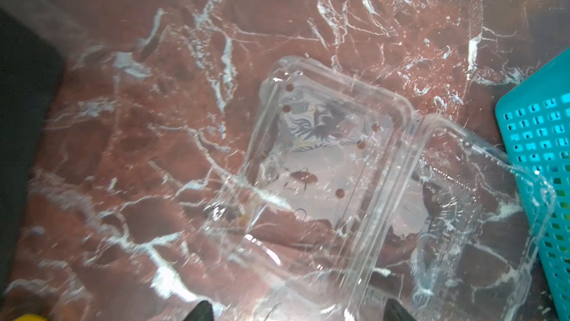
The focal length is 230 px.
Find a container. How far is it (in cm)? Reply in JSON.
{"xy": [369, 207], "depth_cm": 22.9}
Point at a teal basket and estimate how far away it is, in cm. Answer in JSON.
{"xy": [560, 116], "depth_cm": 18.7}
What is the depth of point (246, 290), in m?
0.209
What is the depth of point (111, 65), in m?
0.204
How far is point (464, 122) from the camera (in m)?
0.248
